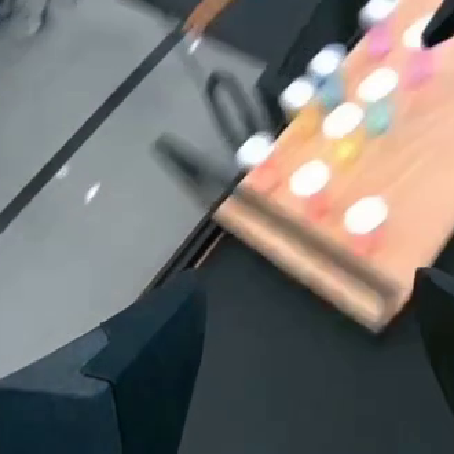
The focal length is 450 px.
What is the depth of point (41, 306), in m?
1.47
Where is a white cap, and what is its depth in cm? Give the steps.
Position in the image: (368, 212)
Opposite edges: (344, 226), (386, 205)
Apparent span = sqrt((386 - 344)**2 + (226 - 205)**2) = 47 px
Actual span ~ 3.8 cm
Distance from the camera = focal length * actual span / apparent span = 450 * 3.8 / 47 = 36.4 cm
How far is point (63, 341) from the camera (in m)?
1.40
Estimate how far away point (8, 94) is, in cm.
193.9
